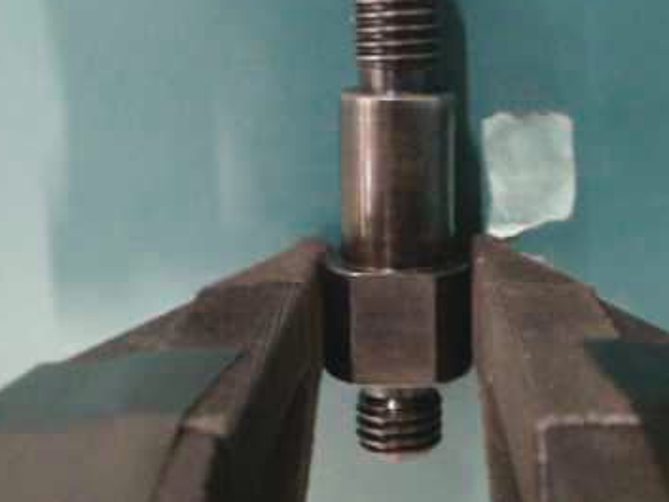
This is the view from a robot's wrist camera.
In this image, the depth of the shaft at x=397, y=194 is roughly 15.5 centimeters.
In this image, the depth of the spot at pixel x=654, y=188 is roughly 15.5 centimeters.
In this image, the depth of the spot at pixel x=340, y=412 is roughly 17.3 centimeters.
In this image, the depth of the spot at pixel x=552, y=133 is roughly 15.3 centimeters.
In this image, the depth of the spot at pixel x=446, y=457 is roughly 16.8 centimeters.
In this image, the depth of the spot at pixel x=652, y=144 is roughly 15.3 centimeters.
